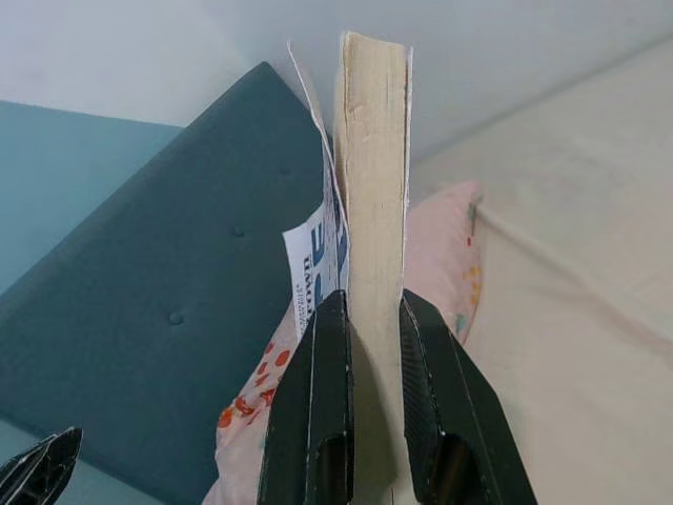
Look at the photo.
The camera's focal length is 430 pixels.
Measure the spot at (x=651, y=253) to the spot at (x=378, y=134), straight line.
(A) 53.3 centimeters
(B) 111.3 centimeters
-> A
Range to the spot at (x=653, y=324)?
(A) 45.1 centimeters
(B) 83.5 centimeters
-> A
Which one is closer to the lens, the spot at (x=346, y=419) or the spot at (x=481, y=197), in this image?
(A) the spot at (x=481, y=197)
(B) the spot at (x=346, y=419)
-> B
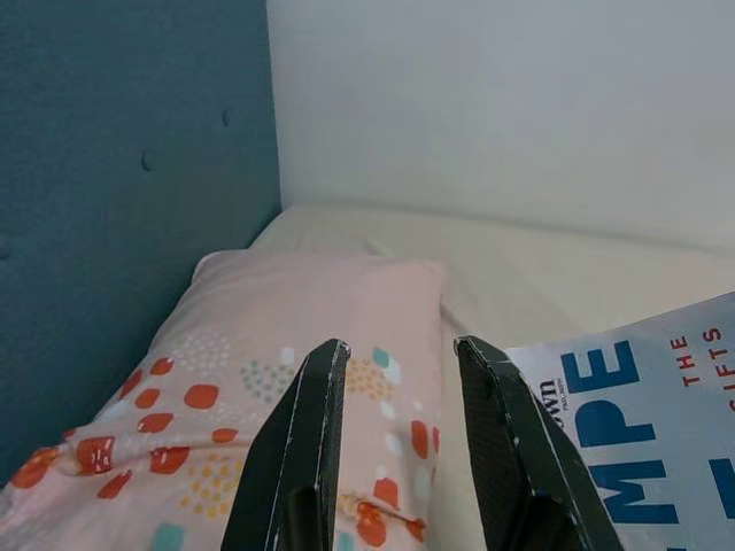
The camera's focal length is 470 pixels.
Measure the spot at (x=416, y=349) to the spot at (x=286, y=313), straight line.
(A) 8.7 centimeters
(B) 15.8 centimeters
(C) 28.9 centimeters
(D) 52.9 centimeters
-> B
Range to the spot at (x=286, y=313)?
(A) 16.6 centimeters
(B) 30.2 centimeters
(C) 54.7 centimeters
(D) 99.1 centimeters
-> C
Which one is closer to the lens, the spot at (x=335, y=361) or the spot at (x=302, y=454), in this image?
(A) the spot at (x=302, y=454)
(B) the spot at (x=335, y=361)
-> A
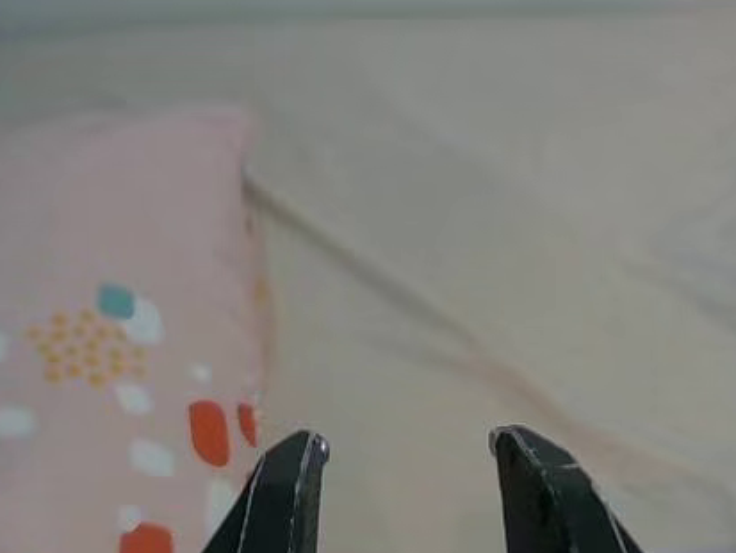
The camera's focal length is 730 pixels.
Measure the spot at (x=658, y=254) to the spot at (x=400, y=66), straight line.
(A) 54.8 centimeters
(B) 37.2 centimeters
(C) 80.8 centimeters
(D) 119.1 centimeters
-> B
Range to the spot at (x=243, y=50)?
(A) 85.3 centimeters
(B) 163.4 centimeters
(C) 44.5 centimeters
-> A
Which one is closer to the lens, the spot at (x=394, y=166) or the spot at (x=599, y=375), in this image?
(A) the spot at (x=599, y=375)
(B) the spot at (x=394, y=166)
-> A
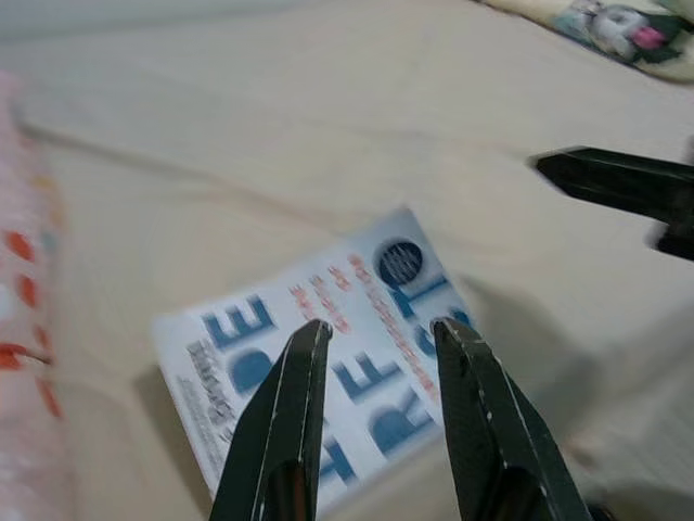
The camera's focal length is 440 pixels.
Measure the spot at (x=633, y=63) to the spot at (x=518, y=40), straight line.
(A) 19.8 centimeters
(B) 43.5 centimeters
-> A
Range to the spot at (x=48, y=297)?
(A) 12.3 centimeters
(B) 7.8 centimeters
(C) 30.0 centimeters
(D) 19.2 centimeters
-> C
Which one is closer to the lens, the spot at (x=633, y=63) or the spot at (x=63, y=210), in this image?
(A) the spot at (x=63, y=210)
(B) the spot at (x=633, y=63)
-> A
